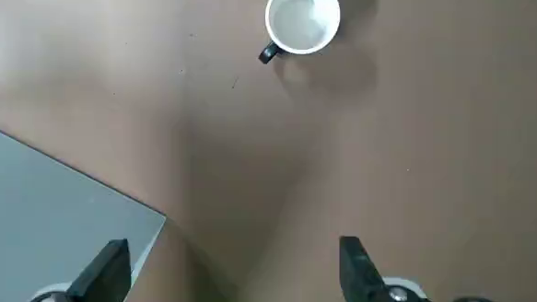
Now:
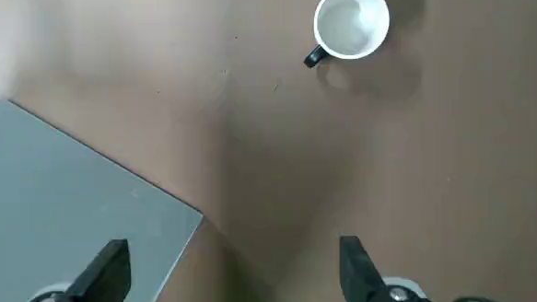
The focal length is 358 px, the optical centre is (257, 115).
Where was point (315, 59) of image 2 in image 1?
[269, 54]
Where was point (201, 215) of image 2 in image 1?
[164, 218]
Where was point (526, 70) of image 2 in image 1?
[475, 59]
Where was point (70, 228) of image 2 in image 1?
[17, 240]
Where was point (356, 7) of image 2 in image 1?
[310, 2]
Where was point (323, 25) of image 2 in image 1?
[276, 20]
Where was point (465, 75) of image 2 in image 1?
[418, 66]
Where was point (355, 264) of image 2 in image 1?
on the gripper
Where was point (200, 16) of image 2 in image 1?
[152, 15]
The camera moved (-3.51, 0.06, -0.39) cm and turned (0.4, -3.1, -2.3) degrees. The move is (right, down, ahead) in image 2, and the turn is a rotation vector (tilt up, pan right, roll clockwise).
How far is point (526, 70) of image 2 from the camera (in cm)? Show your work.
Match in image 1: (475, 59)
Lens distortion: small
With the camera's turn undone = (475, 59) rotated by (-0.4, 3.1, 2.3) degrees = (504, 69)
Shift in x = 504 − 526 = -22 px
Pixels from centre = 504 − 257 = 247 px
Depth = (focal length × move right − pixels from centre × move ahead) ÷ shift = (358 × (-3.51) − 247 × (-0.39)) ÷ (-22) = (-1256.58 − (-96.33)) ÷ (-22) = -1160.25 ÷ (-22) = 52.7 cm
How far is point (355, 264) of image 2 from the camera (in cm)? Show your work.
Match in image 1: it moves with the camera, so can't triangulate
Estimated depth ≈ 11.6 cm
